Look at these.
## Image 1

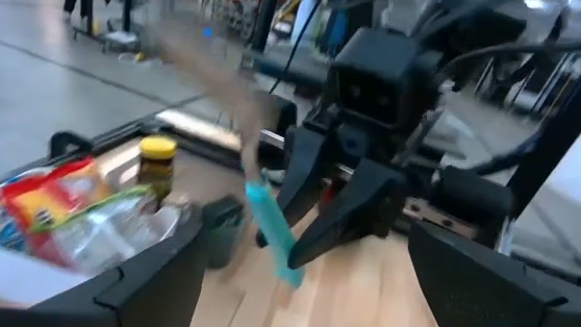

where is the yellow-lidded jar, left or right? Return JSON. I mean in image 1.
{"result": "left"}
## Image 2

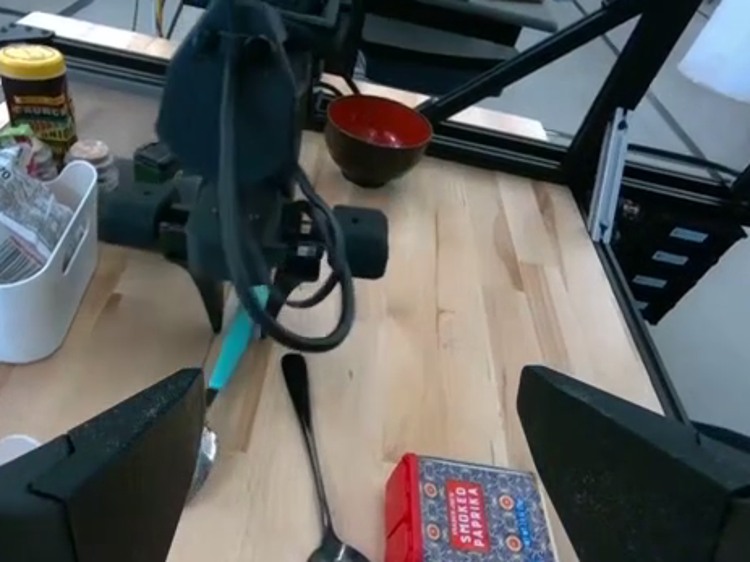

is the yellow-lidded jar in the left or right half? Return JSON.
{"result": "left"}
